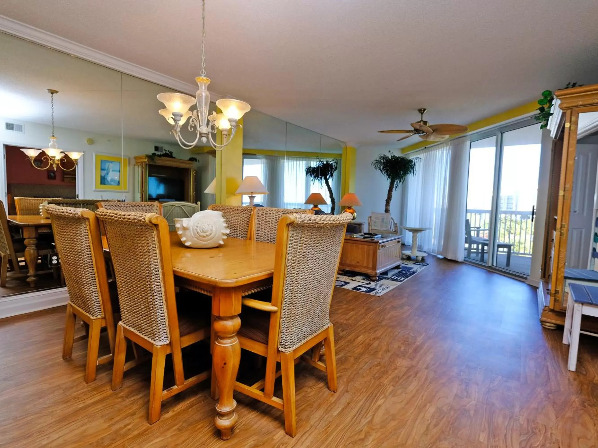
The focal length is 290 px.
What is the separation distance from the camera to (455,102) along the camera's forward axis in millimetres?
3996

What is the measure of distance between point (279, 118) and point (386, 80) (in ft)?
7.40

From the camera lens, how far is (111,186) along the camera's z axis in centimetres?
327

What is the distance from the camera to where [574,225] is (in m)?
2.45

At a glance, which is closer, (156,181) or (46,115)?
(46,115)

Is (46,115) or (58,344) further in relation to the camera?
(46,115)

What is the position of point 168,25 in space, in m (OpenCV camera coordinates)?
(-1.04, -1.59, 2.37)

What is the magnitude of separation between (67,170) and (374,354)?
3.30m

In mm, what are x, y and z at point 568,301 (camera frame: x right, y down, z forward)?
(2027, 587, 2207)

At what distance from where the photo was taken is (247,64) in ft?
9.93

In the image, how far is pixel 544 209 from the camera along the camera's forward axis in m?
3.83

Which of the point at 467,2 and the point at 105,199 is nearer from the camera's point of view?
the point at 467,2

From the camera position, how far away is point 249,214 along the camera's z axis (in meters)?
2.49

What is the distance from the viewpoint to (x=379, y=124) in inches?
208

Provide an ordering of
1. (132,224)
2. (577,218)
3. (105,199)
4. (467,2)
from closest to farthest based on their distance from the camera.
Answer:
1. (132,224)
2. (467,2)
3. (577,218)
4. (105,199)

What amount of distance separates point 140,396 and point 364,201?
267 inches

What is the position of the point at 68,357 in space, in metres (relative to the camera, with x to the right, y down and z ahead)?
(-1.47, 0.85, 1.88)

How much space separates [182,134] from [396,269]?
376cm

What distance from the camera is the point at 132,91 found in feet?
10.6

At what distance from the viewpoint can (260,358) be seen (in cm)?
186

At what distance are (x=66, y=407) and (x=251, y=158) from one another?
12.9ft

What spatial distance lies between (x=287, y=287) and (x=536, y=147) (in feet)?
15.5

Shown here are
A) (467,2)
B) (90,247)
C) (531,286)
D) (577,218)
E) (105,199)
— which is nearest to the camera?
(90,247)
